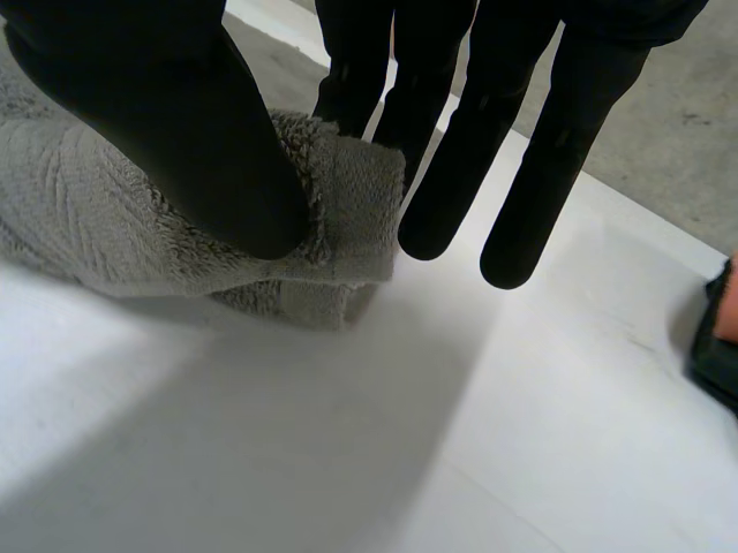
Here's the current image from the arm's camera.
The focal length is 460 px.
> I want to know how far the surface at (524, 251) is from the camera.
Approx. 11.6 cm.
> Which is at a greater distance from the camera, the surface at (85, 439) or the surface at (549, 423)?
The surface at (549, 423).
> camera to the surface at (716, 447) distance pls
Approx. 20.2 cm.
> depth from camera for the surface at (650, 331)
Approx. 26.8 cm.
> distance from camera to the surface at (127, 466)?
Approx. 10.6 cm.
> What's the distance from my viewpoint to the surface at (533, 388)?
Approx. 18.1 cm.
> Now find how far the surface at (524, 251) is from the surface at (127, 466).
Approx. 10.9 cm.
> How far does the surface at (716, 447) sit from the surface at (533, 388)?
Approx. 9.9 cm.
